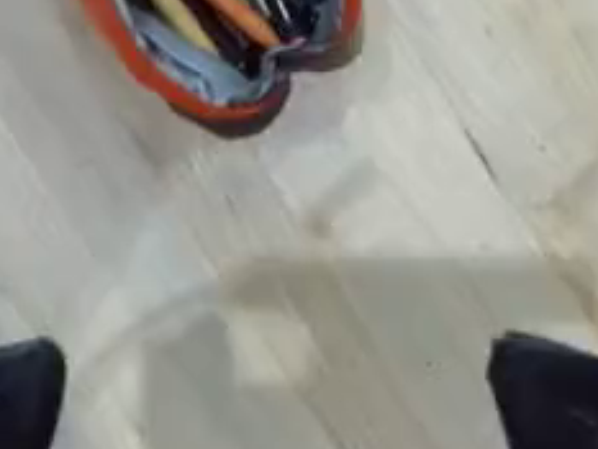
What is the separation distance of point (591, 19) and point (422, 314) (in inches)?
6.33

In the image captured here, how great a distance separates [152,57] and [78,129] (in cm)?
8.9

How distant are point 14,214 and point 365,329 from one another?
0.584 feet

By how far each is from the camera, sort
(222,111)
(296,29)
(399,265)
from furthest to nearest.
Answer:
1. (399,265)
2. (296,29)
3. (222,111)

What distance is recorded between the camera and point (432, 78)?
1.493 ft

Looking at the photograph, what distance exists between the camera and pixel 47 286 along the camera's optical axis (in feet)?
1.473

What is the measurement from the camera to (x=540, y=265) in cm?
45.4

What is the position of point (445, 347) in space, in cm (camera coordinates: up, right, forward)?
(-6.0, 7.0, 45.3)

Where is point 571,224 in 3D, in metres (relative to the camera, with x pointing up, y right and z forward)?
(0.000, 0.130, 0.455)

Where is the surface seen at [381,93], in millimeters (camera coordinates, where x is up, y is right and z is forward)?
(62, 39, 454)

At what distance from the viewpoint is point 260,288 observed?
1.481 feet

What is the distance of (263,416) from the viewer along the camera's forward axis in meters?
0.450

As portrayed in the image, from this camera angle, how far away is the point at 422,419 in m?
0.452

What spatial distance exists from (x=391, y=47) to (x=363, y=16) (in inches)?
0.78

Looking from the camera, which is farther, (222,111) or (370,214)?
(370,214)

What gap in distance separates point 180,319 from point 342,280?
80 mm

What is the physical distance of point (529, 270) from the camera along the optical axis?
1.490 ft

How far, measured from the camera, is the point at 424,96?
455 millimetres

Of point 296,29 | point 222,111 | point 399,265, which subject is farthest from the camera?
point 399,265

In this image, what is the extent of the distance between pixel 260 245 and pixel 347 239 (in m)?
0.042

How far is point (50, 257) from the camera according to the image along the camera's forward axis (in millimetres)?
449
